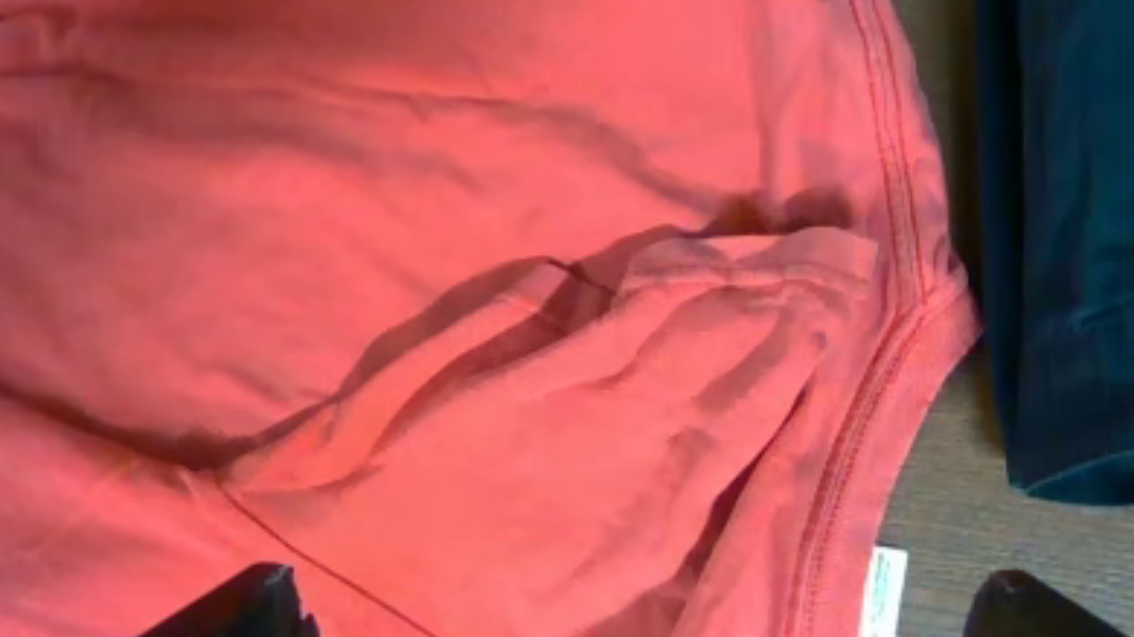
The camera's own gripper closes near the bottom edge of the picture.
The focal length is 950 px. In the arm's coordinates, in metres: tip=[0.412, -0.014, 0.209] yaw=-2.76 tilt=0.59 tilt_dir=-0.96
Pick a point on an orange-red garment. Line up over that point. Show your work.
Orange-red garment: at (330, 196)
Spot straight below the gripper: (735, 474)
Gap right in the image ≈ -0.145 m
Gap up in the image ≈ 0.096 m
Image right, in the arm's axes = (cos(yaw), sin(yaw)) = (cos(-2.76), sin(-2.76)) = (-0.928, -0.372)
Image up, in the arm's axes = (-sin(yaw), cos(yaw)) = (0.372, -0.928)
Move = gap right × image right + gap up × image up = -0.145 × (-0.928, -0.372) + 0.096 × (0.372, -0.928) = (0.170, -0.035) m
Goal = tip + move = (0.412, -0.014) + (0.170, -0.035) = (0.582, -0.049) m
Length of the move = √(0.170² + (-0.035)²) = 0.174 m
Lined up already (within 0.02 m)? 0.174 ≥ 0.02, so no
